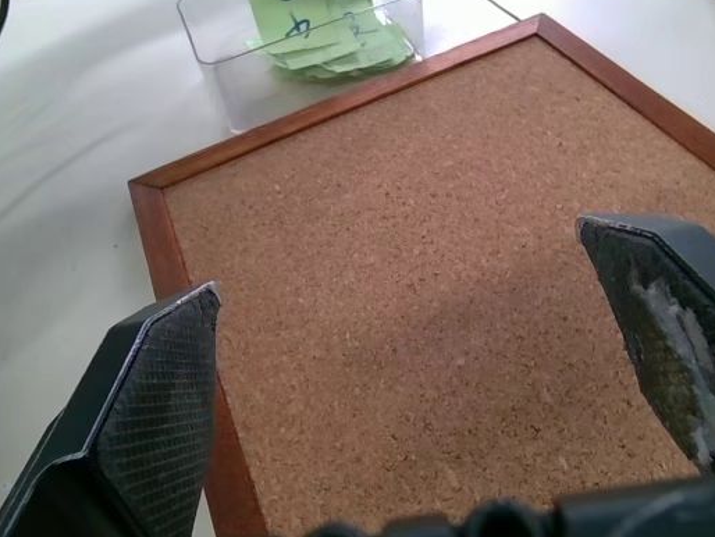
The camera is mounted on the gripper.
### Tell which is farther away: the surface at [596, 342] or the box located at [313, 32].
The box located at [313, 32].

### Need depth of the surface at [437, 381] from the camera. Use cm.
~22.3 centimeters.

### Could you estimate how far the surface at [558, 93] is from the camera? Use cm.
~32.3 centimeters.

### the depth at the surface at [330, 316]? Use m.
~0.254 meters.

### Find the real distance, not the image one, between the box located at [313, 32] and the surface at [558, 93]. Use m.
~0.161 meters.

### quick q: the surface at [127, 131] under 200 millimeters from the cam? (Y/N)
N.

